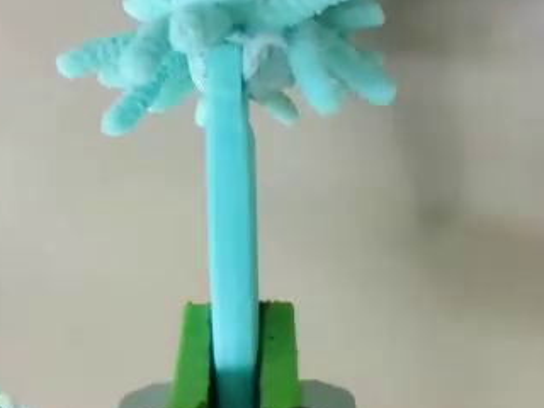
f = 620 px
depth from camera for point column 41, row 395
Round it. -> 41 cm
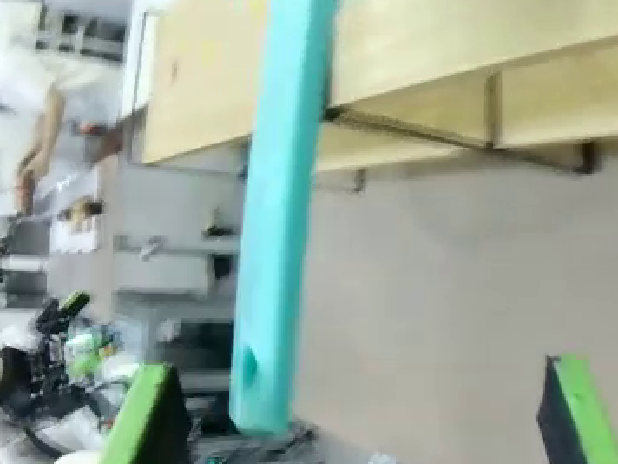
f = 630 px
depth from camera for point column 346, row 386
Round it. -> 96 cm
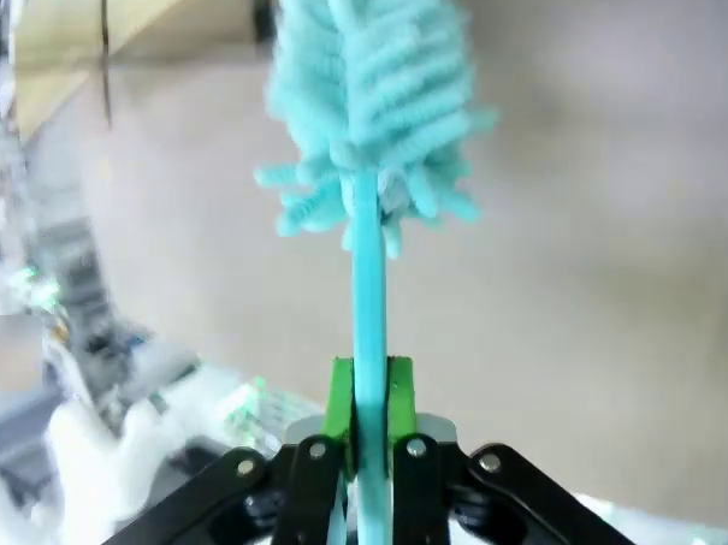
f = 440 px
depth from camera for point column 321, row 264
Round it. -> 41 cm
